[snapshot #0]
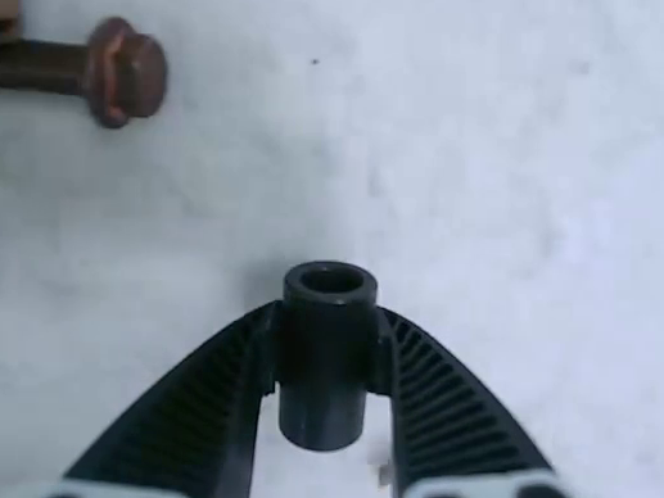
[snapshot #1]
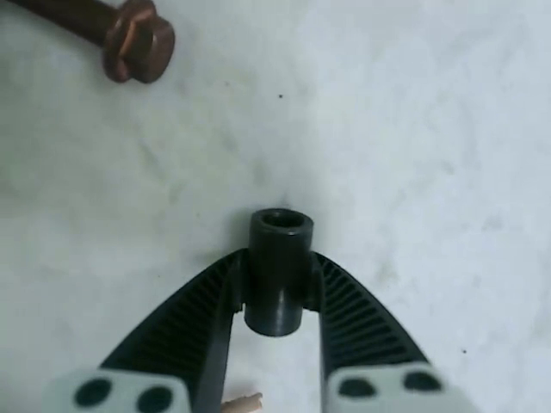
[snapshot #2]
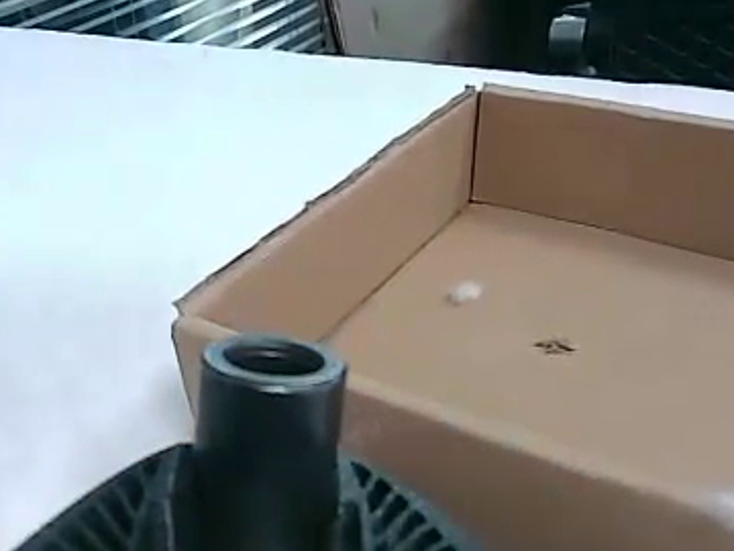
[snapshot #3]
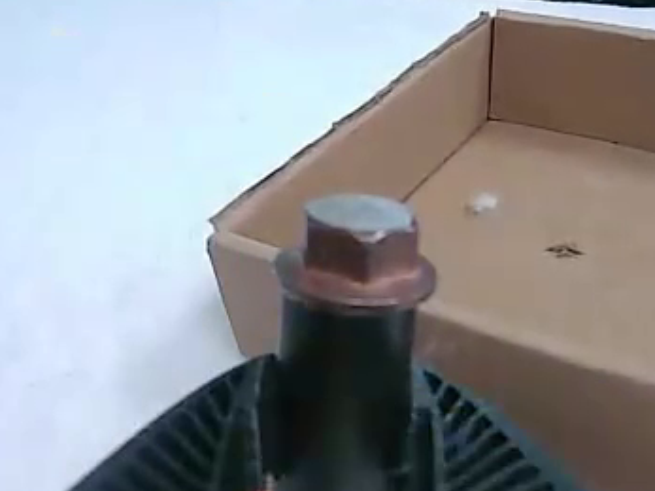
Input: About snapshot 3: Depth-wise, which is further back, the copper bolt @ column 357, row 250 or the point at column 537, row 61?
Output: The more distant is the point at column 537, row 61.
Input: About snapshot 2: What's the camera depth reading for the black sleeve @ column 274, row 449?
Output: 113 mm from the camera.
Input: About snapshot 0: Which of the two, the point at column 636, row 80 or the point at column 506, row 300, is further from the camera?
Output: The point at column 506, row 300 is farther.
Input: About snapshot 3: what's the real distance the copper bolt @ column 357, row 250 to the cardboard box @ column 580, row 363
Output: It's about 73 mm.
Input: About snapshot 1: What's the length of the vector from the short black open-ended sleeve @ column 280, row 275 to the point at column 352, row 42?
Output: roughly 66 mm
